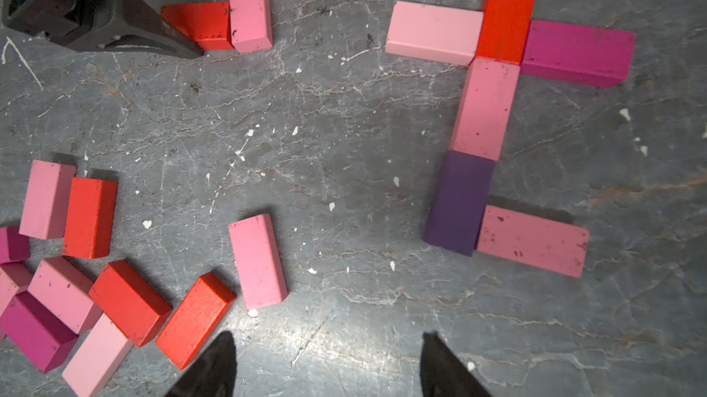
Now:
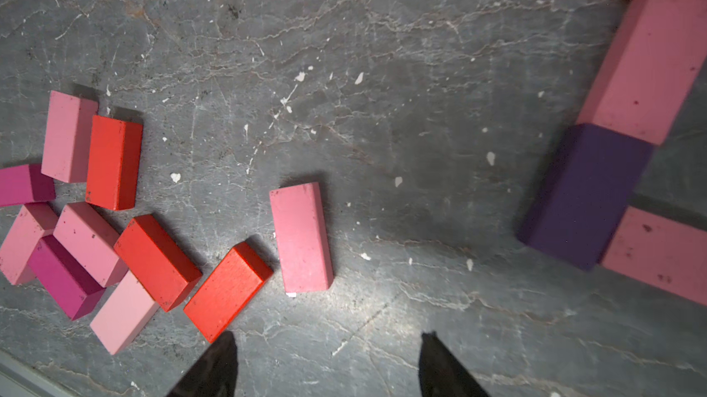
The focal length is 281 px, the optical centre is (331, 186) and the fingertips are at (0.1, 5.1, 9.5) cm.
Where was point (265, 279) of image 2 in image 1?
[229, 302]
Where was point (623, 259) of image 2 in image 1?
[489, 243]
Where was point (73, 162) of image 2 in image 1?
[51, 220]
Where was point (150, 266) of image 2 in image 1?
[123, 306]
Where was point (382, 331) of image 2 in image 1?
[331, 334]
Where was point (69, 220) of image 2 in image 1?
[45, 274]
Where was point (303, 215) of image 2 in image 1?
[258, 241]
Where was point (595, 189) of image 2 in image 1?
[463, 195]
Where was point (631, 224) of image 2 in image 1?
[490, 217]
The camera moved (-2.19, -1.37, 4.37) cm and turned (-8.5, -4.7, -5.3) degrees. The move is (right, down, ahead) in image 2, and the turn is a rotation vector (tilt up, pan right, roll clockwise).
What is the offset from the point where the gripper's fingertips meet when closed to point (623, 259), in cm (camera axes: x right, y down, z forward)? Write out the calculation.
Match in image 1: (489, 243)
Lens distortion: small
Corrected for the turn = (489, 243) rotated by (8.5, 4.7, 5.3) degrees = (512, 218)
Shift in x = 512 - 623 = -111 px
Pixels from centre = 512 - 331 = 181 px
Depth = (focal length · move right - pixels from centre · move ahead) / shift = (281 · (-2.19) - 181 · 4.37) / (-111) = (-615.39 - 790.97) / (-111) = -1406.36 / (-111) = 12.7 cm
Right of the camera ≈ 13.3 cm
Down from the camera ≈ 3.1 cm
Offset = (right, down, depth) - fingertips = (13.3, 3.1, 12.7) - (0.1, 5.1, 9.5) = (13.2, -2.0, 3.2) cm
Between the fingers? no
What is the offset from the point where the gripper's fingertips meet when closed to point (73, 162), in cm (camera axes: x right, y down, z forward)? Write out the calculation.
Match in image 1: (51, 220)
Lens distortion: small
Corrected for the turn = (51, 220) rotated by (8.5, 4.7, 5.3) degrees = (94, 154)
Shift in x = 94 - 73 = 21 px
Pixels from centre = 94 - 331 = -237 px
Depth = (focal length · move right - pixels from centre · move ahead) / shift = (281 · (-2.19) - (-237) · 4.37) / 21 = (-615.39 - (-1035.69)) / 21 = 420.3 / 21 = 20.0 cm
Right of the camera = (x - centre x) · depth / focal length = (73 - 331) · 20.0 / 281 = -18.4 cm
Down from the camera = (y - centre y) · depth / focal length = (162 - 186) · 20.0 / 281 = -1.7 cm
Offset = (right, down, depth) - fingertips = (-18.4, -1.7, 20.0) - (0.1, 5.1, 9.5) = (-18.5, -6.8, 10.5) cm
Between the fingers? no
